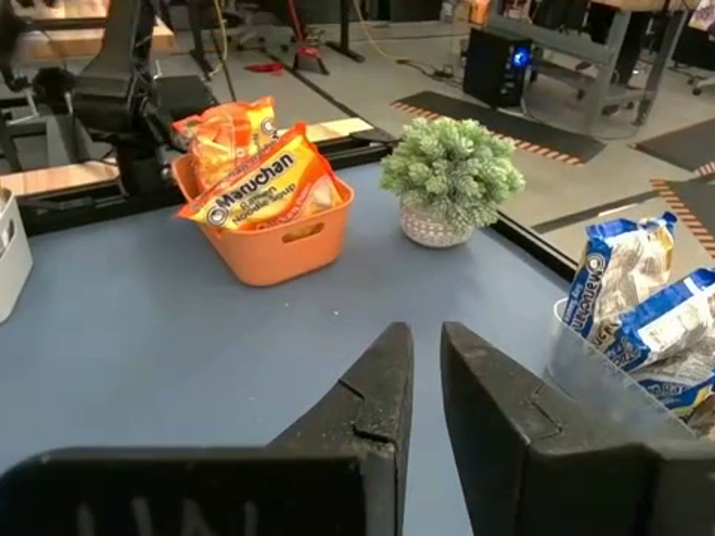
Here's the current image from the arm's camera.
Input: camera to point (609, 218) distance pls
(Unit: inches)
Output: Approx. 91.2 in
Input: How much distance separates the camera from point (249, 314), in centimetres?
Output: Approx. 47.7 cm
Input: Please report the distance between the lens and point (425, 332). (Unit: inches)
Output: Approx. 18.2 in
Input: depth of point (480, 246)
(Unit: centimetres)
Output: Approx. 58.1 cm
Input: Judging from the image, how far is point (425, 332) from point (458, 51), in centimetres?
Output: Approx. 492.0 cm
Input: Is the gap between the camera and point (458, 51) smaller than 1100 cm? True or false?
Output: True
